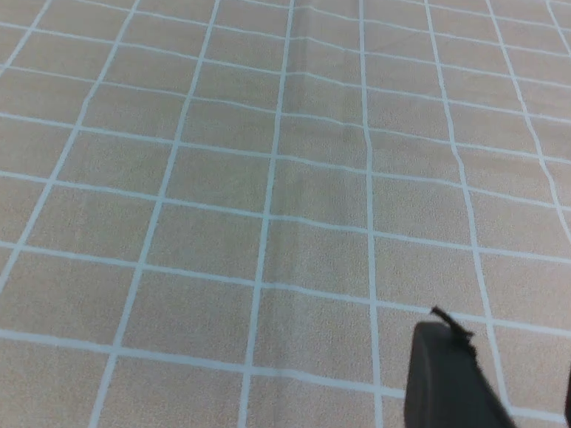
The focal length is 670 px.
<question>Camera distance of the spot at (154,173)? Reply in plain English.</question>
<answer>It's about 31.6 cm away.</answer>
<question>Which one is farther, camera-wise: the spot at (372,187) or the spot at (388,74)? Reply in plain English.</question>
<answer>Probably the spot at (388,74).</answer>
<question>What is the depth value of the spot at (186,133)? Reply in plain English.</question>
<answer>Its depth is about 34.2 cm.</answer>
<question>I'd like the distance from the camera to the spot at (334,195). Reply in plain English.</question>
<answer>Around 32.9 cm.</answer>
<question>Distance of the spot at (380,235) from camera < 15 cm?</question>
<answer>Nope.</answer>
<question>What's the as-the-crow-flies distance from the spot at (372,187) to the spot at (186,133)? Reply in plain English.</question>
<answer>Best guess: 9.9 cm.</answer>
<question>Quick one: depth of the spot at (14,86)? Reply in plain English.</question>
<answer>It's about 34.4 cm away.</answer>
